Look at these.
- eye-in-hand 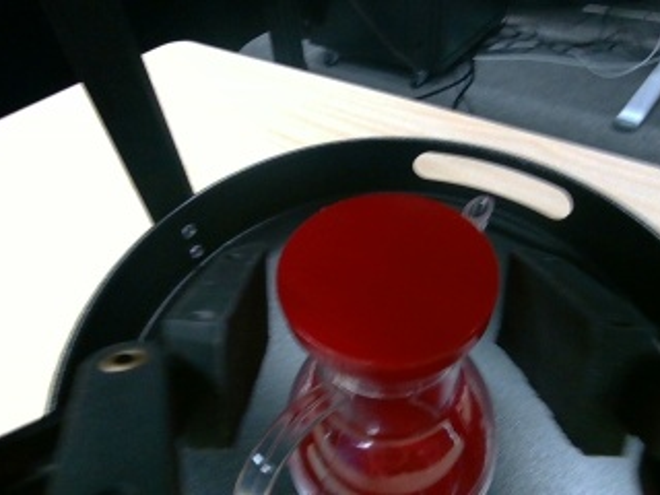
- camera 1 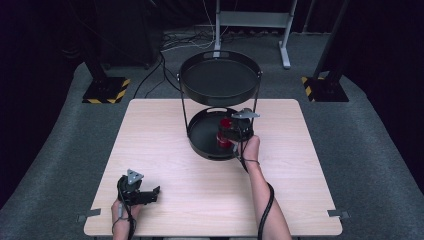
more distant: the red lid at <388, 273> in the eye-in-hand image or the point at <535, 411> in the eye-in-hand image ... the point at <535, 411> in the eye-in-hand image
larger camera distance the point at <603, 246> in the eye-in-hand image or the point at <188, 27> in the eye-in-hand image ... the point at <188, 27> in the eye-in-hand image
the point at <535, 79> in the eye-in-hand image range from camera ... 1654 millimeters
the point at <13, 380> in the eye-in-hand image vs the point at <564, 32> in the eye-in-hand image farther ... the point at <564, 32> in the eye-in-hand image
